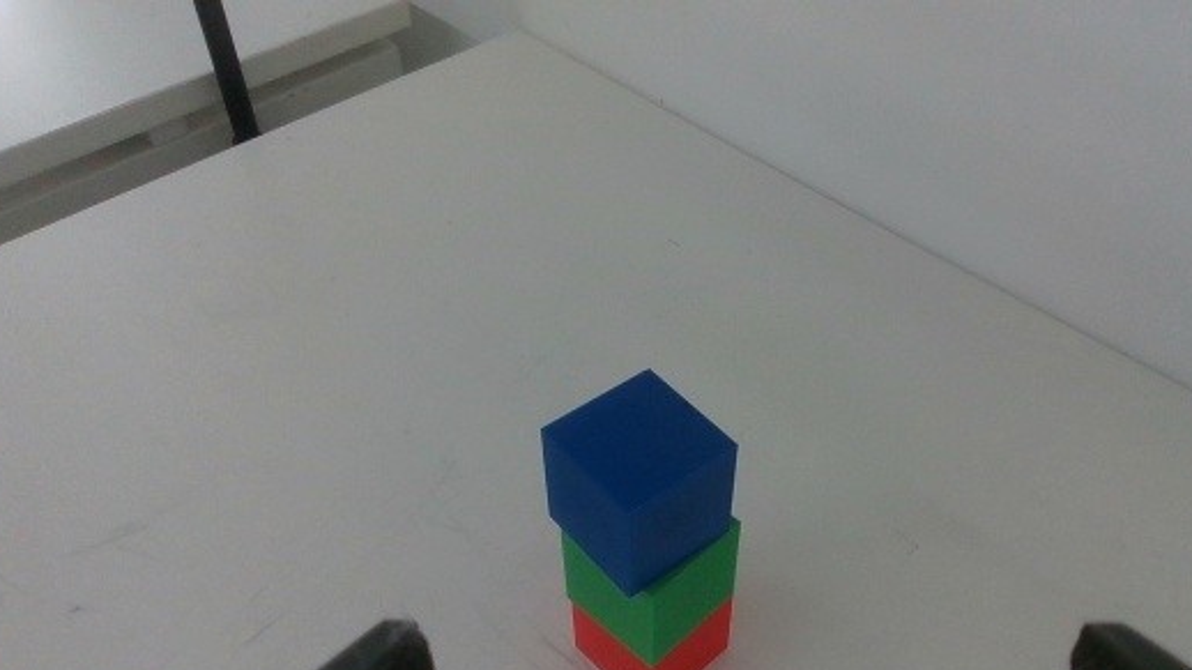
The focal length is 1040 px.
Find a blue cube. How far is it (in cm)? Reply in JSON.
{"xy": [638, 457], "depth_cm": 37.1}
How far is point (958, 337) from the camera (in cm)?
64.3
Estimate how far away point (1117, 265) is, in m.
0.602
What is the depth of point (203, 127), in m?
0.823
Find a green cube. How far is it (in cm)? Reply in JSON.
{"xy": [652, 618], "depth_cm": 39.8}
